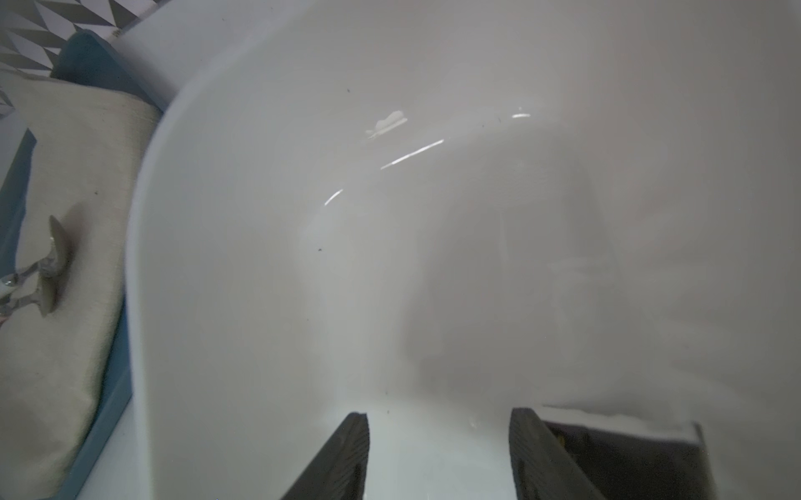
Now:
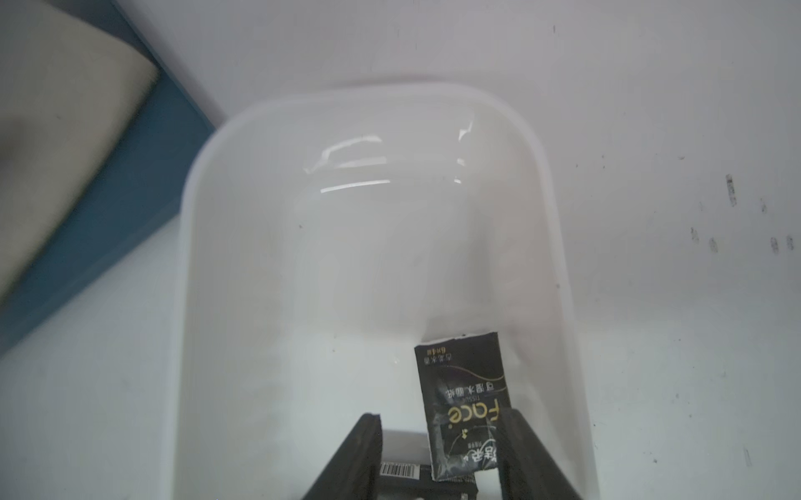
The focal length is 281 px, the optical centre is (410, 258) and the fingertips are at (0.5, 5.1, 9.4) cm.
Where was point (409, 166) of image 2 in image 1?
[444, 116]
